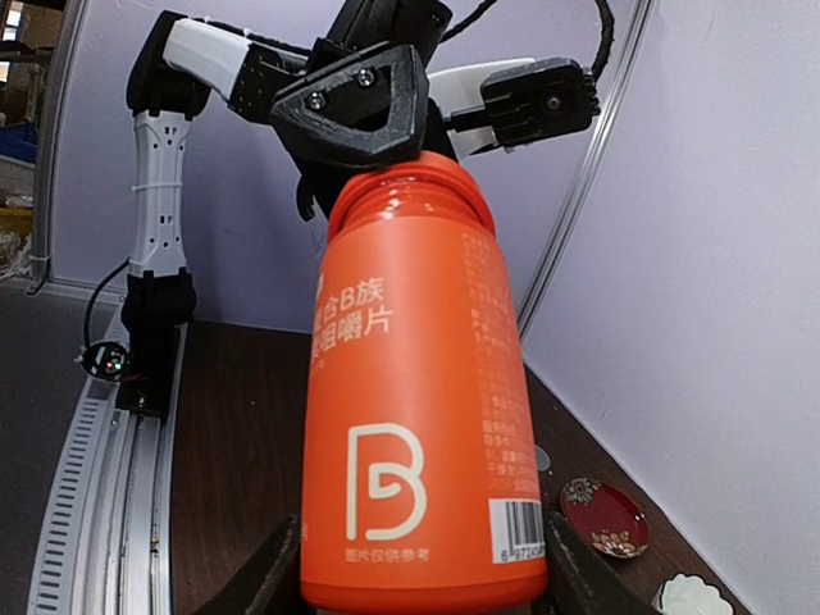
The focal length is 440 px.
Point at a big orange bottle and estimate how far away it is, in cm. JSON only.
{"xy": [423, 500], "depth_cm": 6.8}
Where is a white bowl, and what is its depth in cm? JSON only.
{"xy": [684, 595], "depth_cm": 39.4}
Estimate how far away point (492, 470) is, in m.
0.073
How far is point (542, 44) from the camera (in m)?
0.712
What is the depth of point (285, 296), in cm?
77.1
